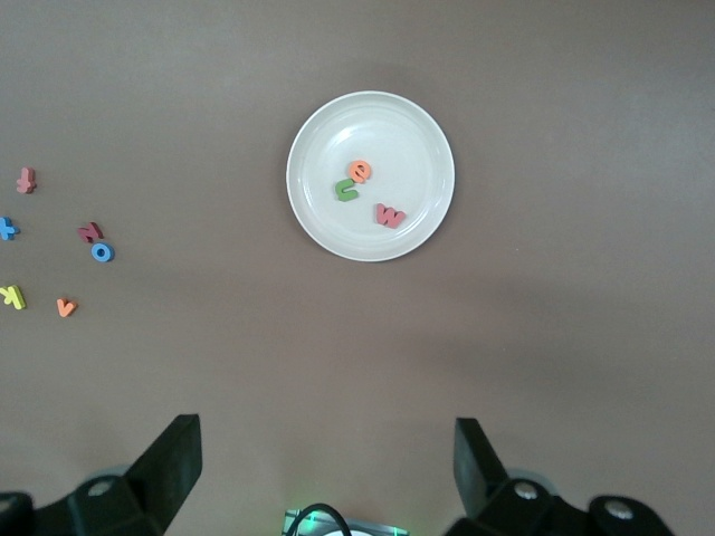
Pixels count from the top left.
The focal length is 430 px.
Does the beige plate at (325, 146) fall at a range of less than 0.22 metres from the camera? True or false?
false
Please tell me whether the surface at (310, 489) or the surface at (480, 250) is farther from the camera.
the surface at (310, 489)
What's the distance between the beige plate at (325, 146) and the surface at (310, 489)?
roughly 0.500 metres
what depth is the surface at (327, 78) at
roughly 0.510 metres
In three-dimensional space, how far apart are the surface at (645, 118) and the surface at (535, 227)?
roughly 0.174 metres
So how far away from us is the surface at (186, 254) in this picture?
roughly 0.571 metres
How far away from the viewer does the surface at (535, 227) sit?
roughly 0.542 metres
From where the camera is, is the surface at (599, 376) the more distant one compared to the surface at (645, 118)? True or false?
true
